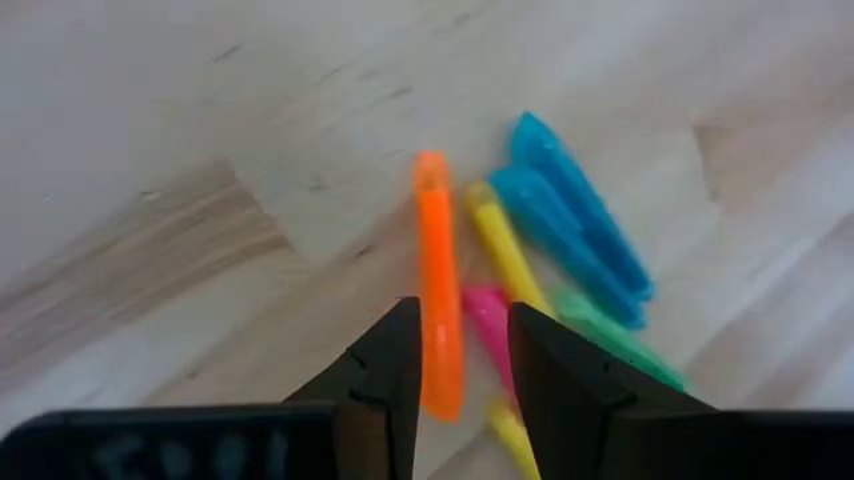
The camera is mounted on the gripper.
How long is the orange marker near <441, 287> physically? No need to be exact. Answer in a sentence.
That's around 9 cm.

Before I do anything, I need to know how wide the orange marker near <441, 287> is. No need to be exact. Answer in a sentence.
My estimate is 1 cm.

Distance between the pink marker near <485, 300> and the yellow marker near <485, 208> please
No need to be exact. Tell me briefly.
About 3 cm apart.

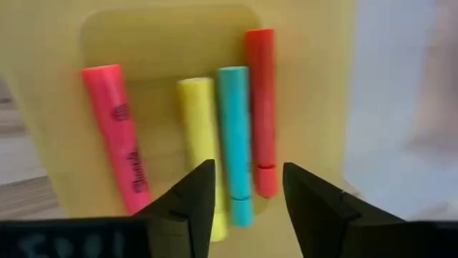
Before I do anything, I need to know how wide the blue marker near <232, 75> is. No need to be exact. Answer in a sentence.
My estimate is 2 cm.

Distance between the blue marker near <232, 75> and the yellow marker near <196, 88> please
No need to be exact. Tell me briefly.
About 2 cm apart.

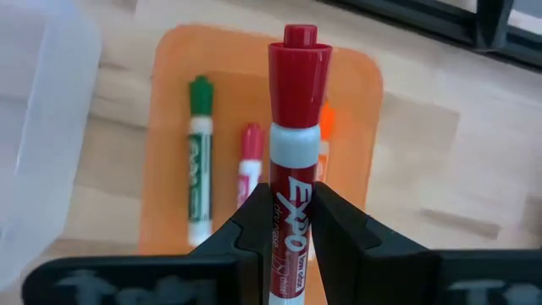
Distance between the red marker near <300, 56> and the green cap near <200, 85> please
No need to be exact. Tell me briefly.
About 13 cm apart.

